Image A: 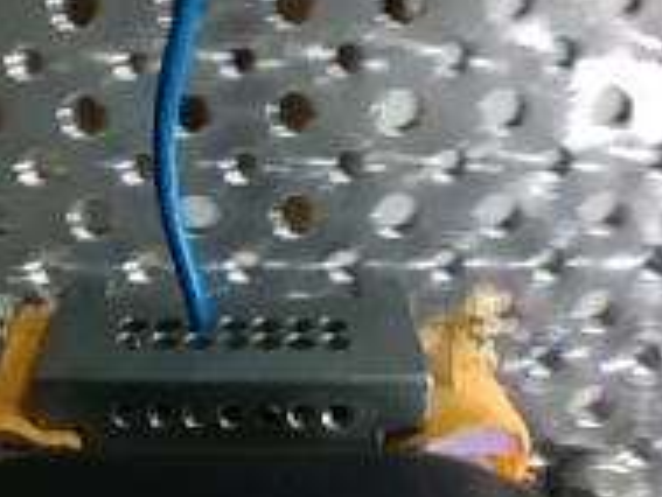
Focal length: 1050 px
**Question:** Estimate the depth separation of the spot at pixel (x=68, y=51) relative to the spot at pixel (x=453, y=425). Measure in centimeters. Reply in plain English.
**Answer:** 7.9 centimeters, approximately.

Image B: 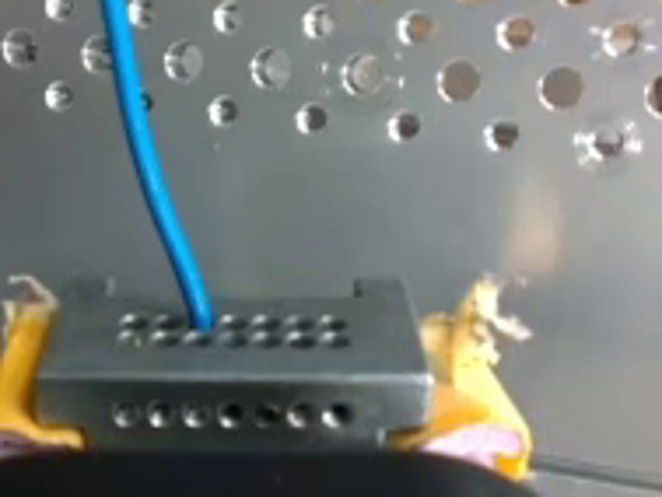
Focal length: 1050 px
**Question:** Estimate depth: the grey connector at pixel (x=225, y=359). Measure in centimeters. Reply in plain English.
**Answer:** Roughly 11.5 centimeters.

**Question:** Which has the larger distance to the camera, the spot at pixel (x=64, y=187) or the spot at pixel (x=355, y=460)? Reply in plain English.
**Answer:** The spot at pixel (x=64, y=187) is the more distant one.

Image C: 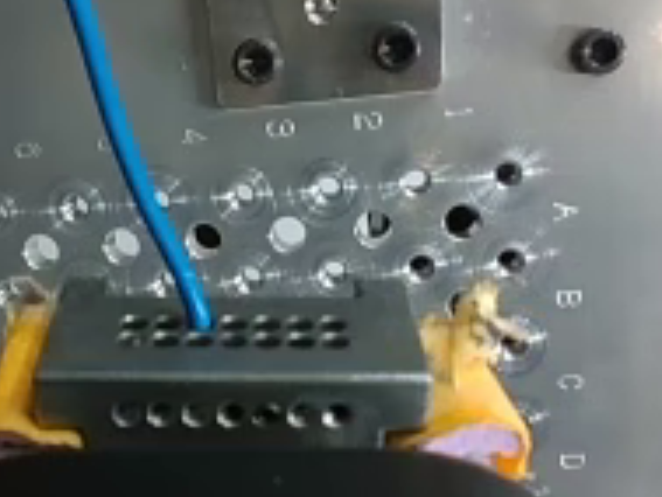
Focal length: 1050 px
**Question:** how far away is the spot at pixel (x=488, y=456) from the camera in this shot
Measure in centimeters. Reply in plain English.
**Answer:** About 12.1 centimeters from the camera.

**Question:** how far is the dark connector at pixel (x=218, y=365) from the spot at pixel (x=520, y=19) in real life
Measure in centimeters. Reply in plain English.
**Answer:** 14.6 centimeters

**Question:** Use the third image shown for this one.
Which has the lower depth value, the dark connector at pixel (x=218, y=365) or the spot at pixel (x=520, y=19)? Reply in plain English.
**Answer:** Looks like the dark connector at pixel (x=218, y=365).

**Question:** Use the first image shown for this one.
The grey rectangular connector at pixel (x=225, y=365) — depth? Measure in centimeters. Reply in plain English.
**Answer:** I'd estimate 11.5 centimeters.

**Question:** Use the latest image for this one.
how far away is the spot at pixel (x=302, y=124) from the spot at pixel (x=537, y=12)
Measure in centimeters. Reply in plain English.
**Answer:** Close to 5.6 centimeters.

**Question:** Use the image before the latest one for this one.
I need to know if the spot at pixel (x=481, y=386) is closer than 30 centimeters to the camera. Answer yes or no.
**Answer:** yes

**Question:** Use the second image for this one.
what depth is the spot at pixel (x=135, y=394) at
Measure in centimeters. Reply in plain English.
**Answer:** I'd say 11.2 centimeters.

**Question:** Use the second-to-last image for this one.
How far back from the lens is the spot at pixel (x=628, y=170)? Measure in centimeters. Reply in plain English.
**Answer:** The camera is 21.9 centimeters from the spot at pixel (x=628, y=170).

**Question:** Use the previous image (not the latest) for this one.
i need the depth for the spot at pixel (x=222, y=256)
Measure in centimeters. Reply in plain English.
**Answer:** The depth is 23.9 centimeters.

